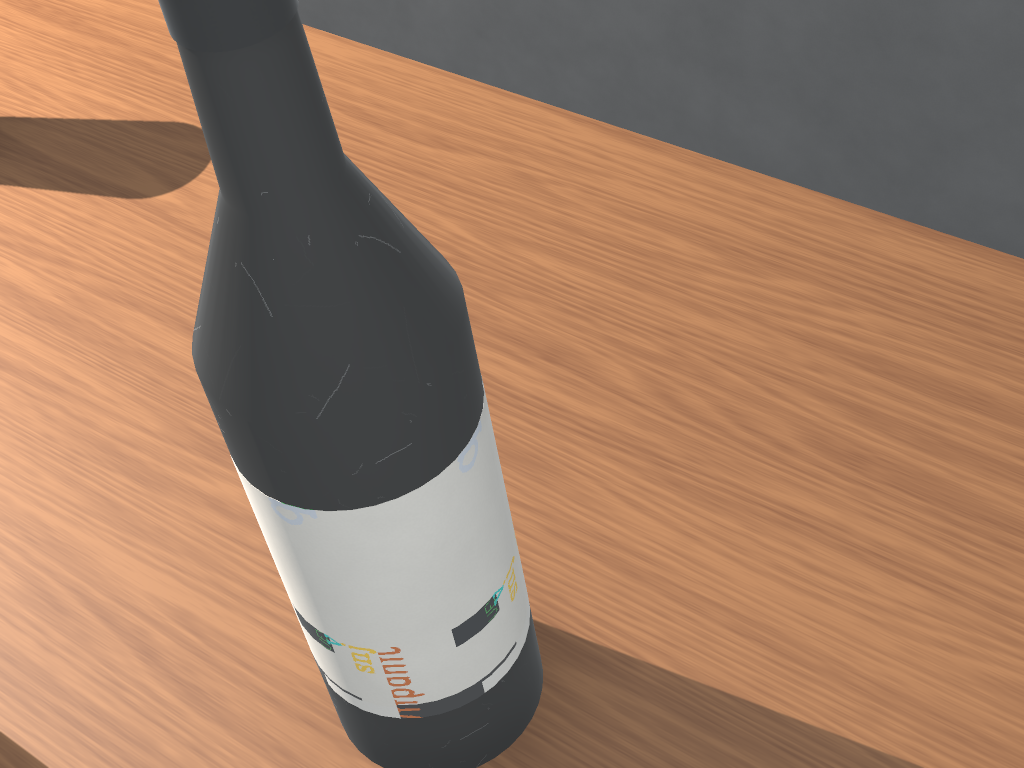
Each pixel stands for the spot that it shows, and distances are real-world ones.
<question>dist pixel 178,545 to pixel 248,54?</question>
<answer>316 millimeters</answer>
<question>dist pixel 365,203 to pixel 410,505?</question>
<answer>89 millimeters</answer>
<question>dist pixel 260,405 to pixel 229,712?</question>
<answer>202 millimeters</answer>
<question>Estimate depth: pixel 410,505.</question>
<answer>414 millimeters</answer>
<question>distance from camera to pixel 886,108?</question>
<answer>949 millimeters</answer>
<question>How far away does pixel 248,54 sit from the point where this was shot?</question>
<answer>330 millimeters</answer>
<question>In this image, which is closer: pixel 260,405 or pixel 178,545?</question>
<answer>pixel 260,405</answer>
